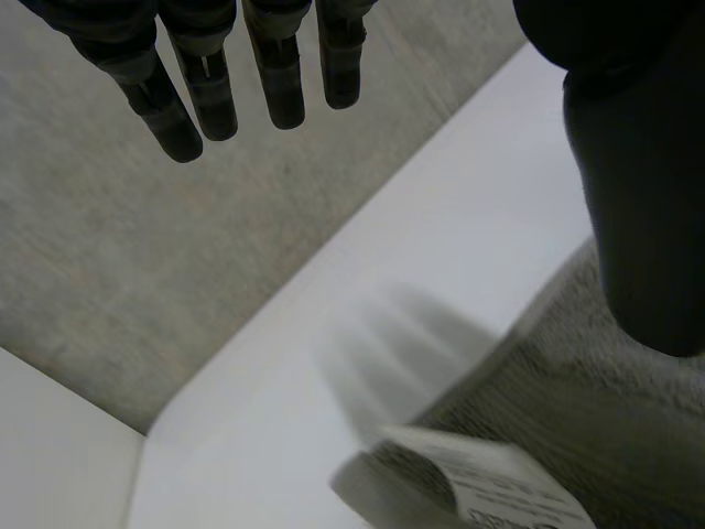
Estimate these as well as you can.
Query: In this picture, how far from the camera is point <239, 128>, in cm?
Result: 49.3 cm
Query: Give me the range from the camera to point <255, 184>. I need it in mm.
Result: 513 mm
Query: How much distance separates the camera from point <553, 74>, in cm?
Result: 46.1 cm
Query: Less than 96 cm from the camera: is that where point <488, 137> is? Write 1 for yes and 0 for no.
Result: 1
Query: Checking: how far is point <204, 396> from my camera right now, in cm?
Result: 47.1 cm
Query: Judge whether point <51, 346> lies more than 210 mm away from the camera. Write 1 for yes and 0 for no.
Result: 1
